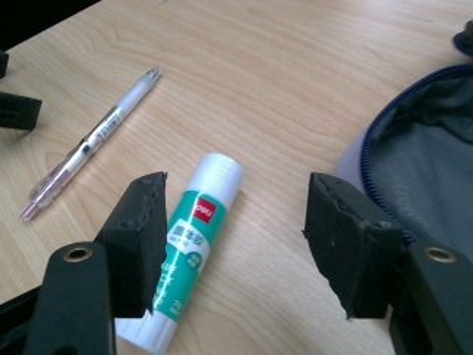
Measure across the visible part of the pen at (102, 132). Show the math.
Physical size ≈ 13.9 cm
Endpoints: (21, 216), (158, 75)
Apparent size = √((158 − 21)² + (216 − 75)²) = 197 px
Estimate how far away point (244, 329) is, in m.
0.140
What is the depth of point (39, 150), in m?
0.229
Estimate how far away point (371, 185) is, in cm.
12.4
